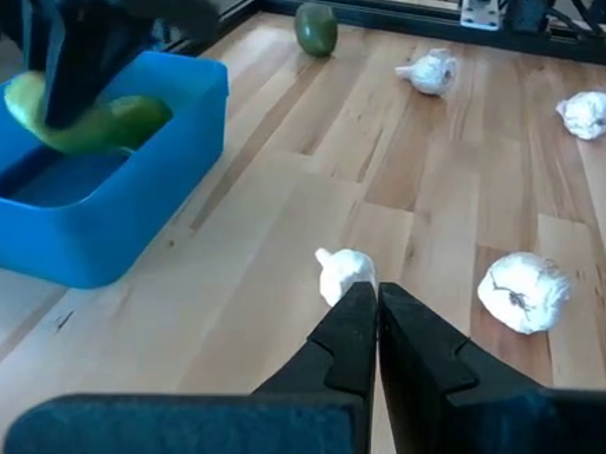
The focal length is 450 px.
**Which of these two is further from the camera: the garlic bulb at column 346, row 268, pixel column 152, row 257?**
Pixel column 152, row 257 is the farther one.

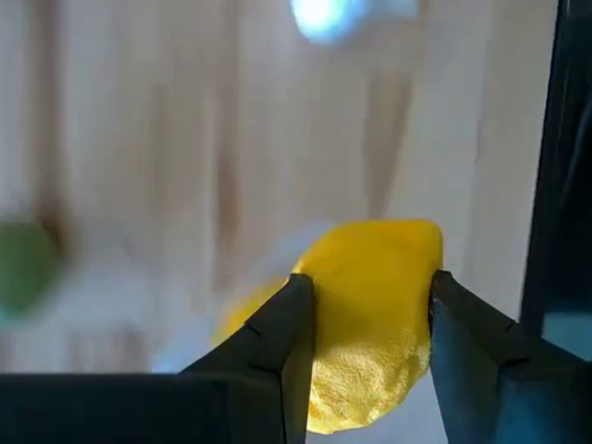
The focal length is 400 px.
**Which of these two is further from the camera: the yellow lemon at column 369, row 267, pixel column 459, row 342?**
The yellow lemon at column 369, row 267 is the farther one.

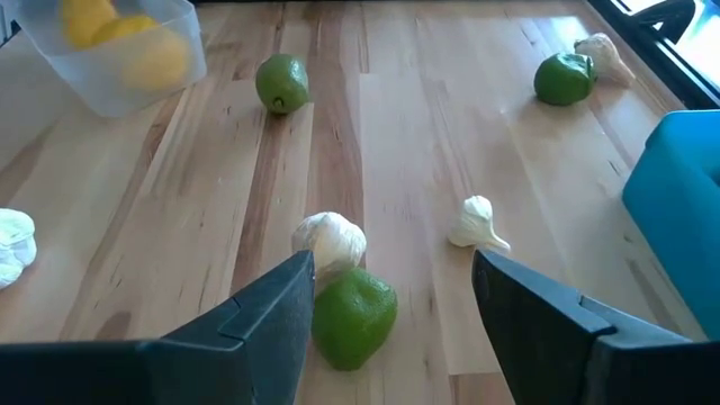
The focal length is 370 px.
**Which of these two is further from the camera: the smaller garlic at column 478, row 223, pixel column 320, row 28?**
Pixel column 320, row 28 is the farther one.

